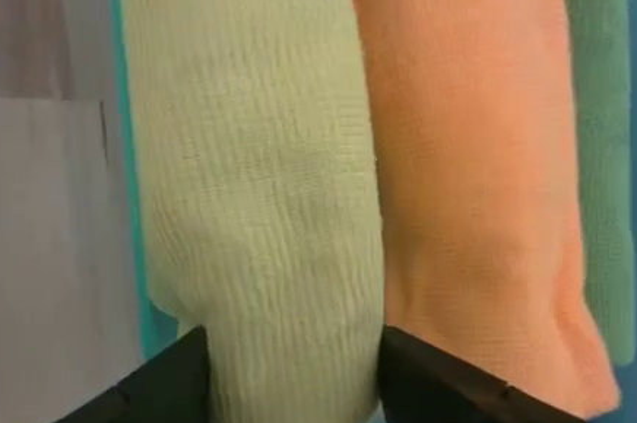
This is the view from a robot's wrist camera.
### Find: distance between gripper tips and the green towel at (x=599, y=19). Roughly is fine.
Around 15 cm

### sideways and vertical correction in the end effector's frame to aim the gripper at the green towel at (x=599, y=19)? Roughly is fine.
Right 11 cm; up 8 cm

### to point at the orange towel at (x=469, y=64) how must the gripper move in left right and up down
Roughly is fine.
Right 5 cm; up 6 cm

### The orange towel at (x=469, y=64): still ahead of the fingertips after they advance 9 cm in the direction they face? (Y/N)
N

